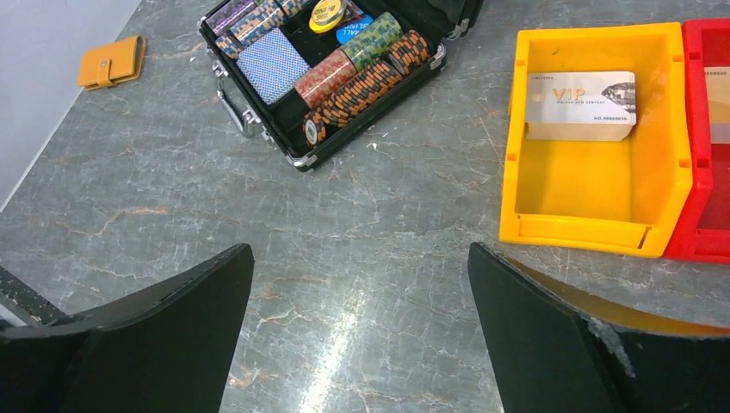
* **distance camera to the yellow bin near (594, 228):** 11.4 in
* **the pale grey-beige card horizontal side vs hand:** right
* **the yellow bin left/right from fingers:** right: 7.2 in
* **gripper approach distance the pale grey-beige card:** 7.9 in
